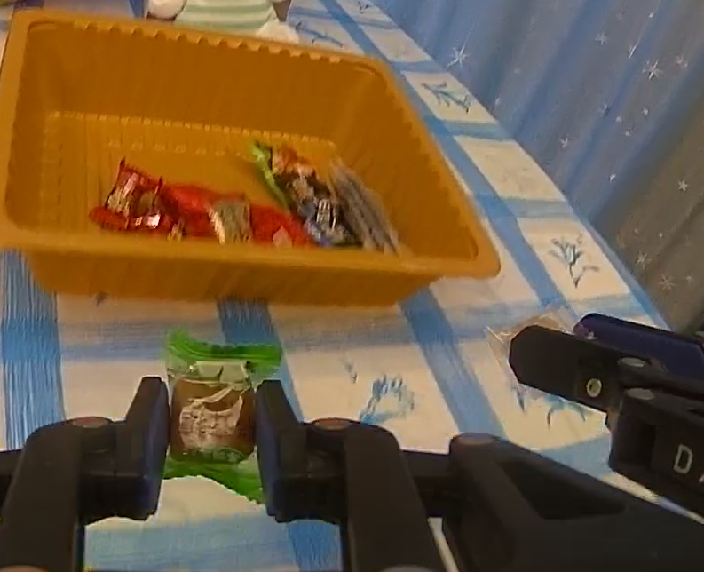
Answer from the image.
From where this photo was taken, how far away is the tray at pixel (x=216, y=285) in mm? Reply in plain English.

Close to 338 mm.

Where along the depth axis is point (x=112, y=178), counting from the camera in mm? Reply in plain English.

Maybe 387 mm.

How far is point (x=547, y=369) from me, looking through this camera in mm? Reply in plain English.

It's roughly 196 mm from the lens.

